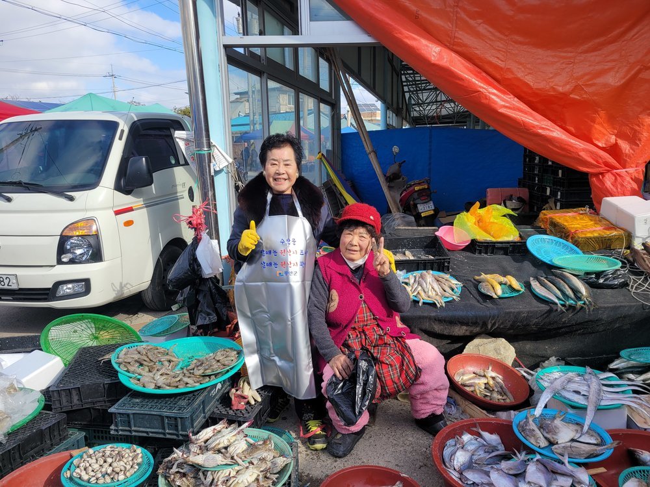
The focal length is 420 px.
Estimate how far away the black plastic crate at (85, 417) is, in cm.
285.9
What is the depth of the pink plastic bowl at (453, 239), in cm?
473.2
